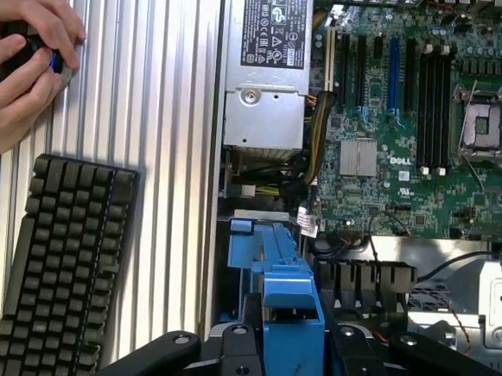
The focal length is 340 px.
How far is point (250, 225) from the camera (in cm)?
27.1
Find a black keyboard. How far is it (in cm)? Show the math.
Pixel: (79, 203)
Endpoints: (13, 262), (113, 284)
Size in the image = sqrt((113 - 13)**2 + (284 - 262)**2) = 102 px
True size ~ 11.8 cm
Depth = focal length * true size / size in the image = 340 * 11.8 / 102 = 39.3 cm
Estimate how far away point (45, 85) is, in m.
0.38
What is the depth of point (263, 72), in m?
0.27
